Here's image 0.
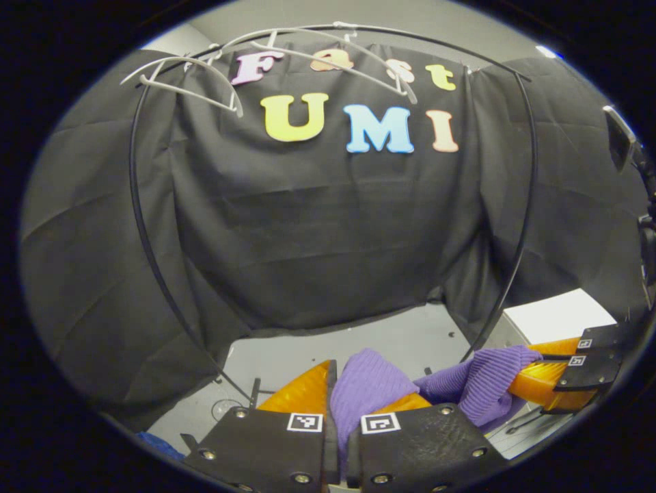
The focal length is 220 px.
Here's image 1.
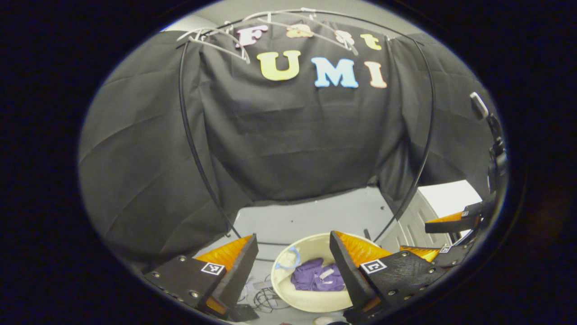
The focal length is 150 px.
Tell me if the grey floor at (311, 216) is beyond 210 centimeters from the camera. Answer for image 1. No.
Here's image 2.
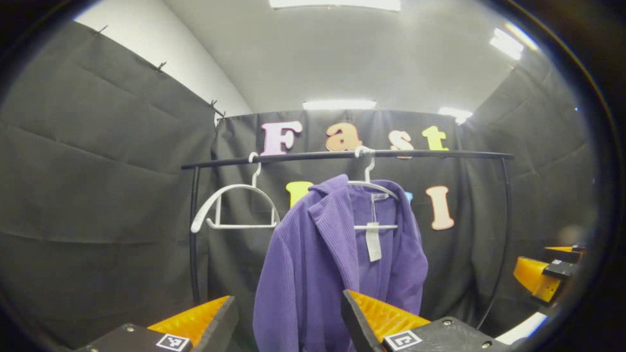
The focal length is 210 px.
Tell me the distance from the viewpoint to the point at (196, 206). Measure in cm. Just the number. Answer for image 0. 84.3
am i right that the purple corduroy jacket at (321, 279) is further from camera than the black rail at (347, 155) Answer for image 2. No.
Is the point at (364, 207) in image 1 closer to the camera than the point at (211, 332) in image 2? No.
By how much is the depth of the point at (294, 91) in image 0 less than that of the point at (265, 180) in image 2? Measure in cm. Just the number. 49.5
